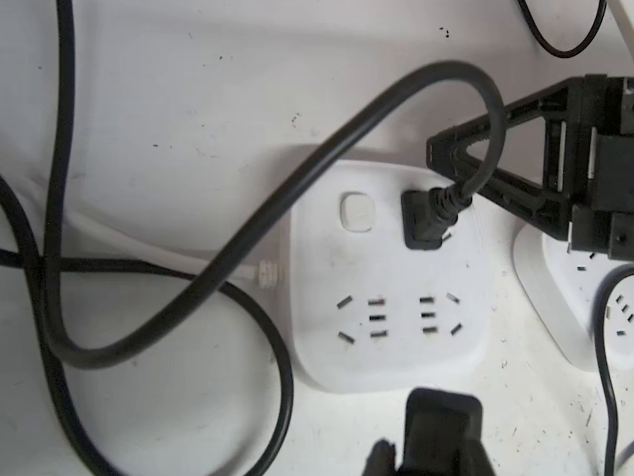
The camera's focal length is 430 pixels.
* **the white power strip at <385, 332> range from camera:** 0.187m
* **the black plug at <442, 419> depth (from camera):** 0.095m
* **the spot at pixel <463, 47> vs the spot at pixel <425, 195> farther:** The spot at pixel <463, 47>
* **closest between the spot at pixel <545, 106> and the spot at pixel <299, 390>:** The spot at pixel <545, 106>
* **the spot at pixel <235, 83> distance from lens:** 0.230m
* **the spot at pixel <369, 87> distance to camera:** 0.251m
